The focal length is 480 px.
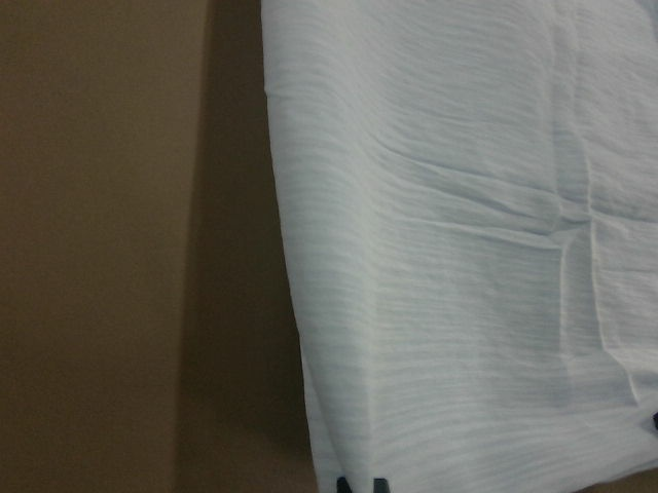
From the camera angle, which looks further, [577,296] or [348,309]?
[577,296]

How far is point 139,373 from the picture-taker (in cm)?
17.9

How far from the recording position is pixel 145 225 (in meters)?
0.19

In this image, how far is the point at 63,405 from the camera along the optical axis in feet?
0.55

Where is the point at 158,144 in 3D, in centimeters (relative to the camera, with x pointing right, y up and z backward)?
(-7.0, 4.3, -19.5)

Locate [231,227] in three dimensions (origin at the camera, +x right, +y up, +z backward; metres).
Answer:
(-0.041, 0.009, -0.201)

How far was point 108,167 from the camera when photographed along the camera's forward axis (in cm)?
18.6

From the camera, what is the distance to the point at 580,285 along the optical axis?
268 mm

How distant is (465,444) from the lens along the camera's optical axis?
0.22m

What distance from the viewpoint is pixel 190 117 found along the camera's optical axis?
20.2cm

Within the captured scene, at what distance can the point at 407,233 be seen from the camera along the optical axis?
0.763 feet

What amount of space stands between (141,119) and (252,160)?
4.7 centimetres

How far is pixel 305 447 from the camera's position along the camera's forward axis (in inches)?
7.84

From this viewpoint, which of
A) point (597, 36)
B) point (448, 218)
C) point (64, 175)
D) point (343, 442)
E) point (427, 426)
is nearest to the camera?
point (343, 442)

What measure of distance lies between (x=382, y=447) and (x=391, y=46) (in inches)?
7.62

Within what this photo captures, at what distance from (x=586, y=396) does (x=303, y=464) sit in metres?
0.16

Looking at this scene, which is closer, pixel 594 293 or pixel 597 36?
pixel 594 293

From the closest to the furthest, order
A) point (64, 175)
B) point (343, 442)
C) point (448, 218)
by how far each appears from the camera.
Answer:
point (343, 442), point (64, 175), point (448, 218)

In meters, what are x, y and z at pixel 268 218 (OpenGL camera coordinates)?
(-0.026, 0.014, -0.208)

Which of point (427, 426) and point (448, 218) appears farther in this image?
point (448, 218)

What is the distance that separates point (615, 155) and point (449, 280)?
0.504 ft

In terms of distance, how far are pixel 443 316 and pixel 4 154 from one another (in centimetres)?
19.5

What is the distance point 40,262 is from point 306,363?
0.10 metres
